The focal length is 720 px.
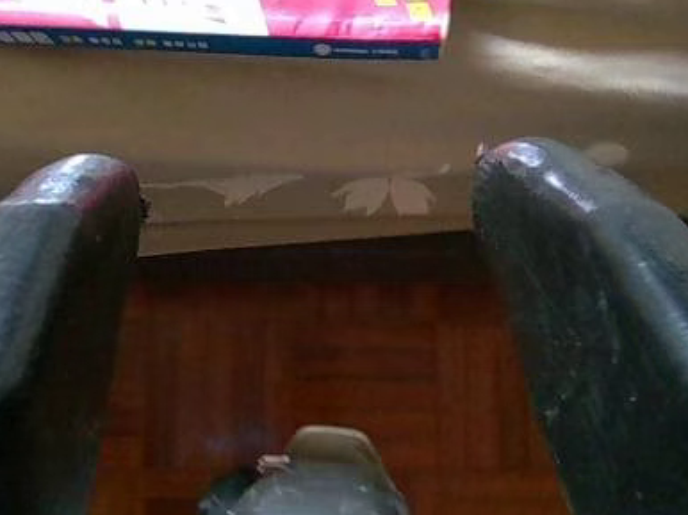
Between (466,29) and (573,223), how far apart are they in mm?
162

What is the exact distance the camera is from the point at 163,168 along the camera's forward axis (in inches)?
9.76

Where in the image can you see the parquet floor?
[314, 325]

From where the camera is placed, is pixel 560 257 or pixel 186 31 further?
pixel 186 31

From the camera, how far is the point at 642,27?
21.9cm

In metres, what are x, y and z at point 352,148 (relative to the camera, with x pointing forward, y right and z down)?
(0.249, 0.002, -0.038)

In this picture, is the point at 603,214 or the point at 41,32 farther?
the point at 41,32

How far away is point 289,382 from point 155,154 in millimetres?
435

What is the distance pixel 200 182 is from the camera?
264 millimetres

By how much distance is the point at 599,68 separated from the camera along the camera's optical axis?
0.743 feet

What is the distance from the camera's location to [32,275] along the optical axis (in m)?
0.06

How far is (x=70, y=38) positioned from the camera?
0.20 metres

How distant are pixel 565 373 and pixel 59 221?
0.06m

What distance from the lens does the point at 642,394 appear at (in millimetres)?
64

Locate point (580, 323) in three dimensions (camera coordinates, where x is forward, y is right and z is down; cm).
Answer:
(7.3, 2.3, 0.7)

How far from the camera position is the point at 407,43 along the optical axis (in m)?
0.21

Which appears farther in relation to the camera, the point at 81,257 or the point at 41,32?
the point at 41,32
